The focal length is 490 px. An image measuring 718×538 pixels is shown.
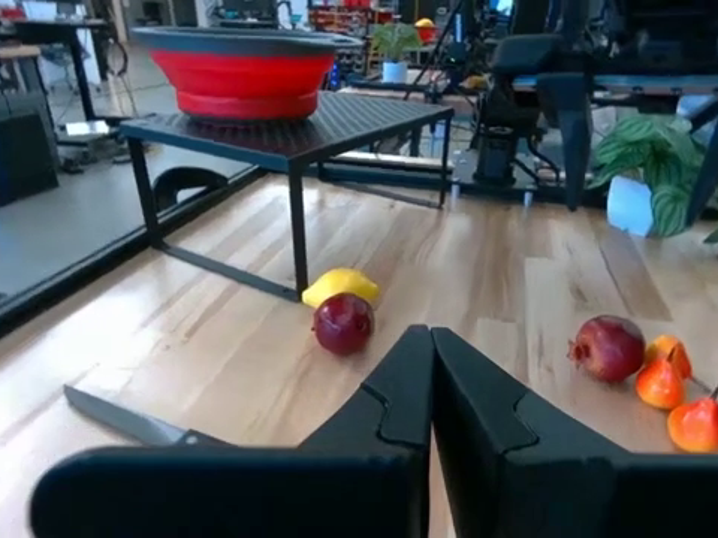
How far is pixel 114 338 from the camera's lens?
1.320 ft

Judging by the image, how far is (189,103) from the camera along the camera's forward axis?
471 mm

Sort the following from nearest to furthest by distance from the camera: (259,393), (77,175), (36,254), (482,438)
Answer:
(482,438)
(259,393)
(36,254)
(77,175)

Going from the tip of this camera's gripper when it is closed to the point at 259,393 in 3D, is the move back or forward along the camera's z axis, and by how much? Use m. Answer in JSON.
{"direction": "forward", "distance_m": 0.234}

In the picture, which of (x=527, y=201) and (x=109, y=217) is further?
(x=109, y=217)

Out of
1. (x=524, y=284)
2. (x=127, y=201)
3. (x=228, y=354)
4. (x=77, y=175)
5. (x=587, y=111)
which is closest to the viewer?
(x=587, y=111)

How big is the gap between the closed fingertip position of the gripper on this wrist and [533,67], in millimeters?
247

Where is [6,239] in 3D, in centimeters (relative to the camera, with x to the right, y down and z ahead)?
(-182.9, -15.2, 259.7)

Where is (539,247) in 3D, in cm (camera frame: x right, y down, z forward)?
(22.1, -2.7, 58.2)

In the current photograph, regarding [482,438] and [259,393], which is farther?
[259,393]

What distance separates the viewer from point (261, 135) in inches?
17.59

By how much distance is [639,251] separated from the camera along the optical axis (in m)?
0.576

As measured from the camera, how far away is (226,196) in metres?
0.714

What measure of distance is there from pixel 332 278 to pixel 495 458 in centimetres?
36.6

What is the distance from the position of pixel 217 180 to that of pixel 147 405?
430mm

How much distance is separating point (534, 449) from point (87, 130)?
4.420 metres

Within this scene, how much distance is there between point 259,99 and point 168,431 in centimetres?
30.0

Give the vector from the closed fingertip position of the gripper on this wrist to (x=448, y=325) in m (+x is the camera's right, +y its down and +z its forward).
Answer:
(0.063, 0.030, 0.318)

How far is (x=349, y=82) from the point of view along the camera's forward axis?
2358 mm

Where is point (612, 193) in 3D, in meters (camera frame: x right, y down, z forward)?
(0.335, -0.100, 0.621)

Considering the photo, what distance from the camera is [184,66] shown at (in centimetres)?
43.3

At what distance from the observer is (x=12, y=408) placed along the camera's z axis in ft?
1.074

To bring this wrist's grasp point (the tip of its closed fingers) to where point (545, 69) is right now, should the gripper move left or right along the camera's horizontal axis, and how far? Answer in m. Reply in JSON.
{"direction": "right", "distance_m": 0.097}

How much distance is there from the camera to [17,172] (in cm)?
311.5

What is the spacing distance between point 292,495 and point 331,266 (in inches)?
19.41

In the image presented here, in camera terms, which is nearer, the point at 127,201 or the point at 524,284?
the point at 524,284

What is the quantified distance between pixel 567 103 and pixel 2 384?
0.420 meters
